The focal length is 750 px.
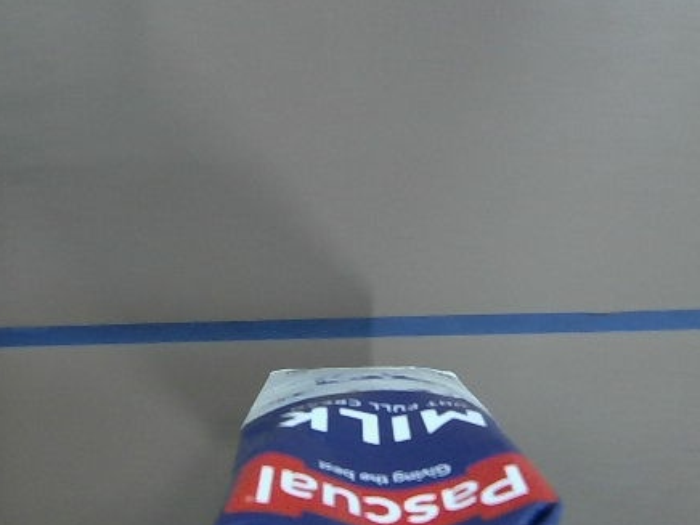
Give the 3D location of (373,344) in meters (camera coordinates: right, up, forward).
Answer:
(0.011, -0.040, 0.363)

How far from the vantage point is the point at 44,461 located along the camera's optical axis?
362mm

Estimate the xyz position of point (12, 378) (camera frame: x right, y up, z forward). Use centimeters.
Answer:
(-16.5, -5.7, 36.1)

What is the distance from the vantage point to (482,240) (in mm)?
364

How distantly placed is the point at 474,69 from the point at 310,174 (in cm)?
9.4

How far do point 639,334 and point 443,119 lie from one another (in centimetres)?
14.1

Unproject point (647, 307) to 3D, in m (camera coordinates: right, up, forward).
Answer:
(0.144, -0.022, 0.365)

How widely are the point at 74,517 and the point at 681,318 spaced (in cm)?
31.0

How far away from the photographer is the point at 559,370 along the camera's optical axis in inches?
14.38

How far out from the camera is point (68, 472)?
363 mm

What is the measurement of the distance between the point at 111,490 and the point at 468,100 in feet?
0.844

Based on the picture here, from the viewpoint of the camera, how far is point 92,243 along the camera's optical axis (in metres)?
0.361

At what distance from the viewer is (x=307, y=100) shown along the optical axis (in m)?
0.361

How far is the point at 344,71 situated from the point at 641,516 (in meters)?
0.259

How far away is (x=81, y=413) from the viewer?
0.362 m

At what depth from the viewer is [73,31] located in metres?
0.358

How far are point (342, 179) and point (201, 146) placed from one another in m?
0.070

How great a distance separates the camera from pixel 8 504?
14.26 inches
